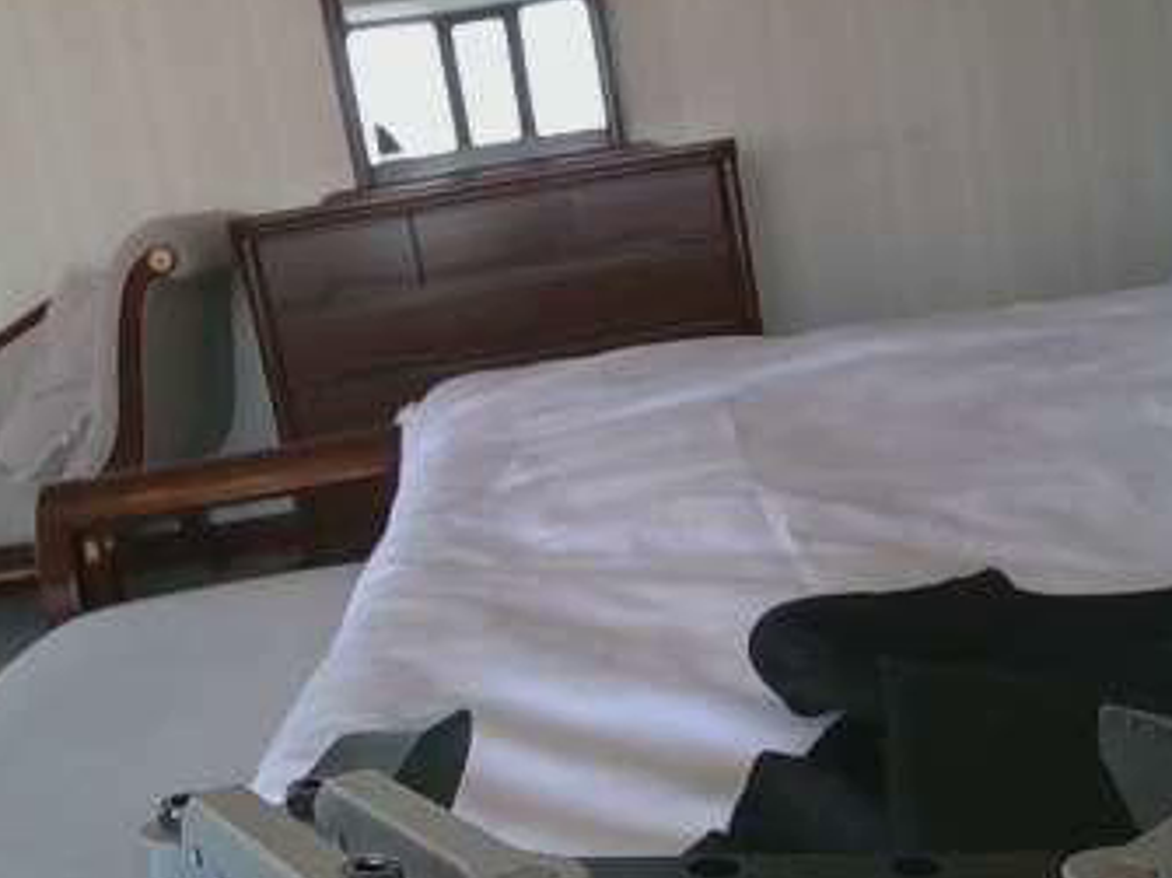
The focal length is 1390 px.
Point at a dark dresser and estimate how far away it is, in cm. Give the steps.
Location: (393, 288)
Opposite edges: (260, 335), (742, 215)
Span in the image = sqrt((742 - 260)**2 + (335 - 215)**2) = 497 px
Physical span ~ 112.6 cm
Distance = focal length * physical span / span in the image = 1390 * 112.6 / 497 = 314.9 cm
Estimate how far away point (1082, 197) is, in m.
3.72
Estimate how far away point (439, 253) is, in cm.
312.2
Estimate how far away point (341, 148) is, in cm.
351.8
